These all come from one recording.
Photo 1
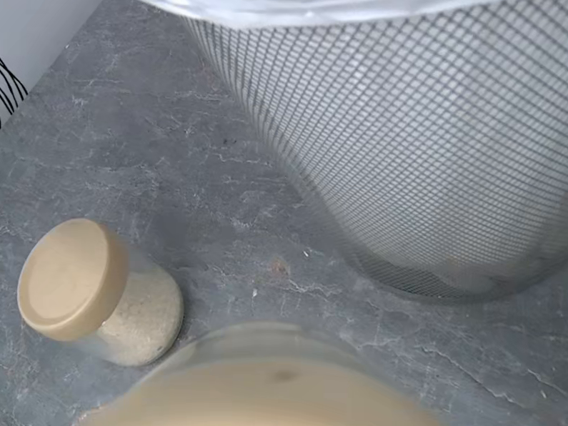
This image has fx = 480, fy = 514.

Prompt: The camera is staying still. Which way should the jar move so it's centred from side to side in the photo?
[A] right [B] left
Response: A

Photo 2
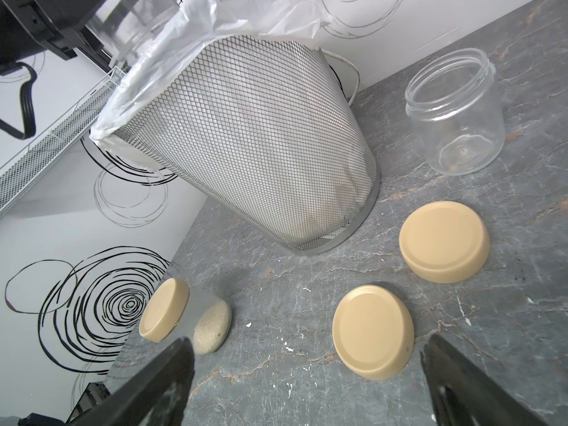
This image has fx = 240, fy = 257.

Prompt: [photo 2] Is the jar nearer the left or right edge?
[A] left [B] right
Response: B

